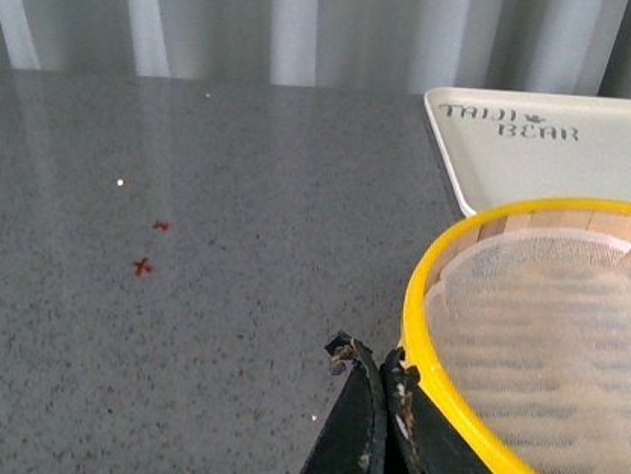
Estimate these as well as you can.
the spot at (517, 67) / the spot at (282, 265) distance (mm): 441
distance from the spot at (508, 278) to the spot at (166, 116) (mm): 379
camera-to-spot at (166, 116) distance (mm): 580
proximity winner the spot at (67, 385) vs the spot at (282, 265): spot at (67, 385)
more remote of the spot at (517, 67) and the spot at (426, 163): spot at (517, 67)
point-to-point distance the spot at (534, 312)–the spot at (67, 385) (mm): 237
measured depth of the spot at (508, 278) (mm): 328
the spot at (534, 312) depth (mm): 311
